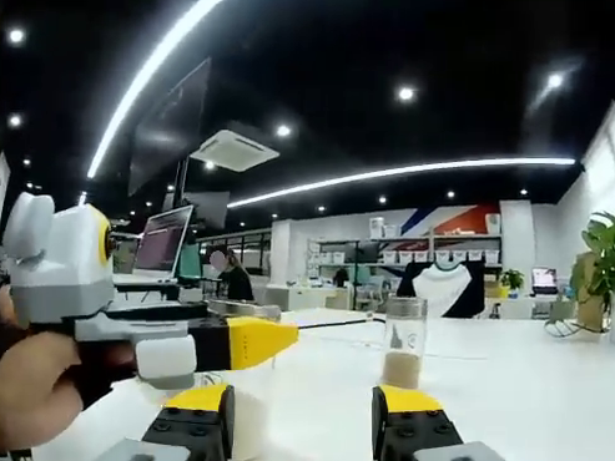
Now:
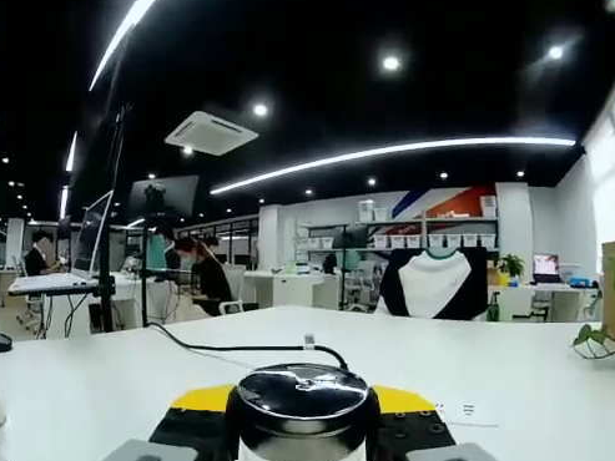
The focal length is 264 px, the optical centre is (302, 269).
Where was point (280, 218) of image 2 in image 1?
[292, 233]
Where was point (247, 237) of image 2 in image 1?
[258, 250]
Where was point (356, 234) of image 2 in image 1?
[366, 250]
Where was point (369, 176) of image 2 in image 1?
[380, 194]
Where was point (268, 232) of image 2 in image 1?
[281, 246]
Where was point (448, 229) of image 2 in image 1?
[454, 246]
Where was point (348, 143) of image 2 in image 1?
[361, 163]
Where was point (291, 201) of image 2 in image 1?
[303, 216]
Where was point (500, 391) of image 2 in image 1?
[488, 349]
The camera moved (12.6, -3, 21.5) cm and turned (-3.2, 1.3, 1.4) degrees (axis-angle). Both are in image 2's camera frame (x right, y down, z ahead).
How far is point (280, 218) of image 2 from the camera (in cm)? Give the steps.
Same point in image 1: (292, 233)
Lens distortion: small
Corrected for the turn = (292, 233) rotated by (3.2, -1.3, -1.4) degrees = (285, 218)
Disparity in x = 285 - 280 = 5 px, too small to triangulate
Estimated depth ~ 566.3 cm
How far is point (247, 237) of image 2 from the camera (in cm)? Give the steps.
Same point in image 1: (258, 250)
Lens distortion: small
Corrected for the turn = (258, 250) rotated by (3.2, -1.3, -1.4) degrees = (251, 236)
Disparity in x = 251 - 247 = 4 px, too small to triangulate
Estimated depth ~ 554.1 cm
